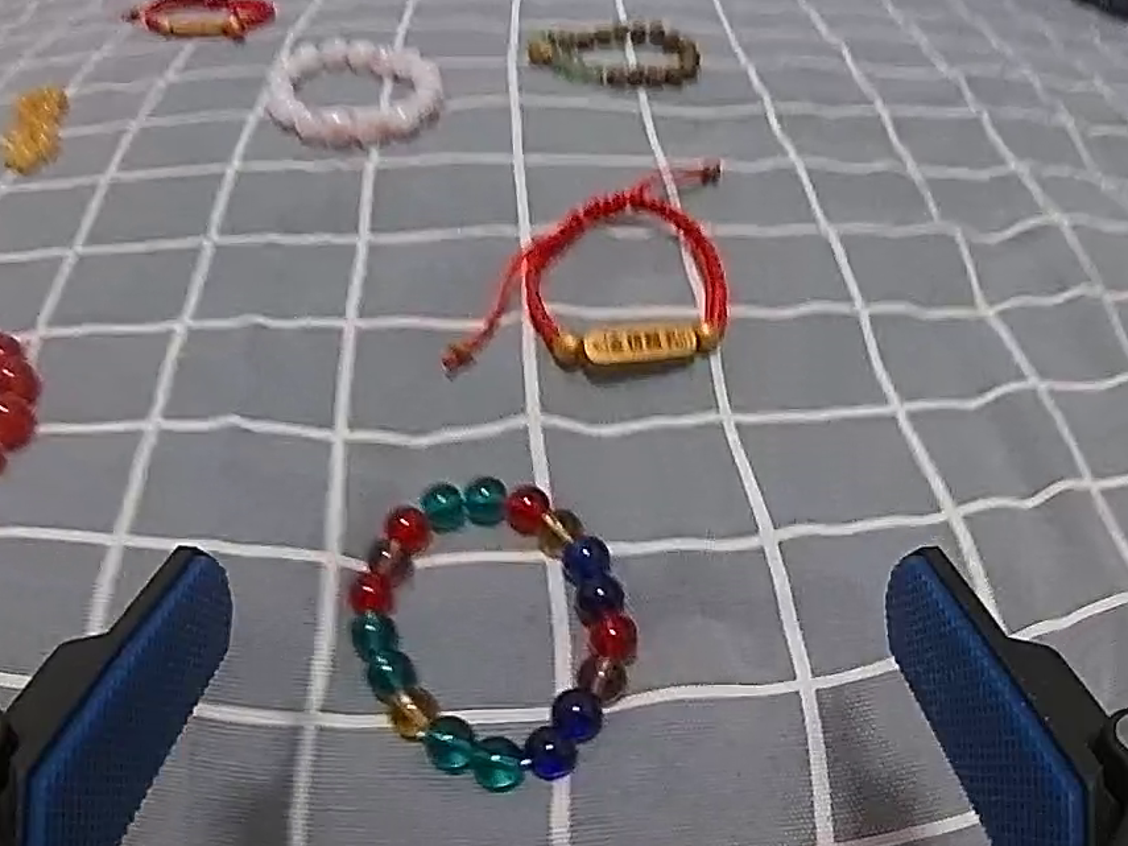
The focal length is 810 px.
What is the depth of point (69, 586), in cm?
14.9
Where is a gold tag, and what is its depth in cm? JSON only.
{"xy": [615, 346], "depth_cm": 20.6}
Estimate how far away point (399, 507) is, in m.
0.17
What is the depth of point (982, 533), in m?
0.17
